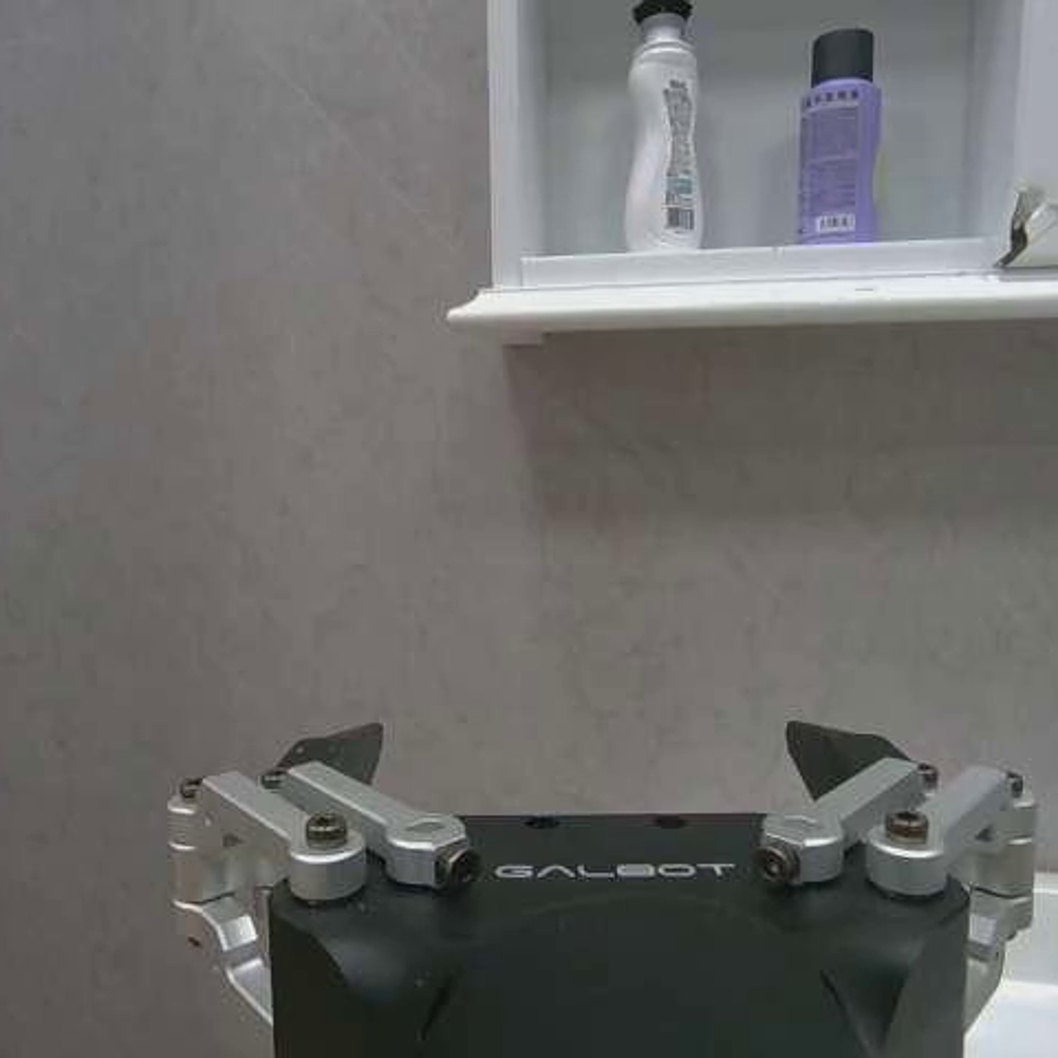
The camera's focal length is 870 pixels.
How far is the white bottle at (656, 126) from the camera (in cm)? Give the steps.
True size ~ 3.5 cm
Opposite edges: (633, 126), (695, 126)
Apparent size = 695 - 633 = 62 px
Depth = focal length * true size / apparent size = 870 * 3.5 / 62 = 49.1 cm
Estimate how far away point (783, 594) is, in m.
0.585
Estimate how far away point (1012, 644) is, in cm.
56.1
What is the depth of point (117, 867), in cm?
71.8
